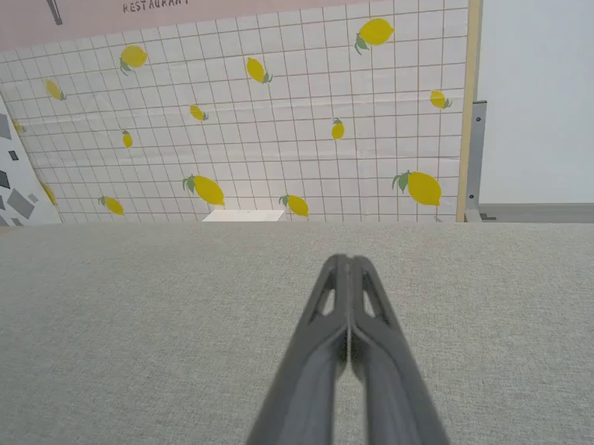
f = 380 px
Prompt: What distance is the spot at x=204, y=276 from the camera at? (Unit: mm) Digits only.
Response: 383

Prompt: Where along the depth axis is the spot at x=394, y=122, counting from the camera? (Unit: mm) Digits only.
Response: 865

Prompt: Tell me how far into the scene the spot at x=580, y=117 sits, measured from the camera. (Unit: mm) Digits only.
Response: 897

Prompt: the spot at x=106, y=272 vs the spot at x=96, y=94, which is further away
Response: spot at x=96, y=94

